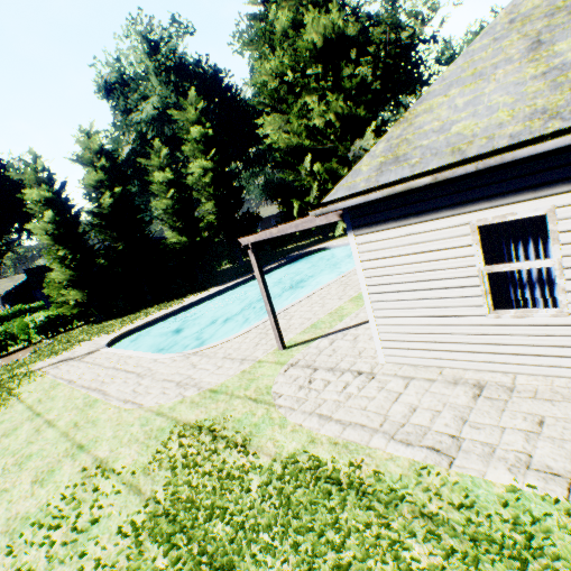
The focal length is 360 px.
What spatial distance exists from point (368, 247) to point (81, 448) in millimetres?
7309

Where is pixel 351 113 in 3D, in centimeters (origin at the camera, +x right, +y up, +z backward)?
(543, 1423, -3061)

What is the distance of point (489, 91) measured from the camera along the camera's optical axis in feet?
18.3

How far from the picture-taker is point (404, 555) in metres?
3.40

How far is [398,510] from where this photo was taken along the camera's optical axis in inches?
157

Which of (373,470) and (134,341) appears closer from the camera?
(373,470)

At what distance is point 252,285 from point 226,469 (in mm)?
20867

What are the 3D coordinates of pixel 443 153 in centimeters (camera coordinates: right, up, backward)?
(232, 194, -547)

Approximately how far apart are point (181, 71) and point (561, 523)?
46.0 metres

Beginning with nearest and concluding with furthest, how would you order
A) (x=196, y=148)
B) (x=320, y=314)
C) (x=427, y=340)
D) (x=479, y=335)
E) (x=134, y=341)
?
(x=479, y=335) → (x=427, y=340) → (x=320, y=314) → (x=134, y=341) → (x=196, y=148)

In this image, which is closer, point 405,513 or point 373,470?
point 405,513

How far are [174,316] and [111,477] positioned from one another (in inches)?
621

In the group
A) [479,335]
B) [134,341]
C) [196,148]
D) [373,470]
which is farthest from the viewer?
[196,148]

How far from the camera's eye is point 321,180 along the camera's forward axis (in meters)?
33.9

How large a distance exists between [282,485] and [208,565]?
1328 millimetres

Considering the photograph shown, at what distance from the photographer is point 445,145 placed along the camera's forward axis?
554 cm

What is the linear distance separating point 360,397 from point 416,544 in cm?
292

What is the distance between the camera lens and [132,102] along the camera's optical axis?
3826 centimetres

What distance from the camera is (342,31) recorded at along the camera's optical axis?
30024 millimetres

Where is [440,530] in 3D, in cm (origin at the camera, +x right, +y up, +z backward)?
(156, -248, -364)

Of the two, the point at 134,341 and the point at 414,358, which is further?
the point at 134,341

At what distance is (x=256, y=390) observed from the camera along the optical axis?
782 cm

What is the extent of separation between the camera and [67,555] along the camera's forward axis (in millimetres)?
4547
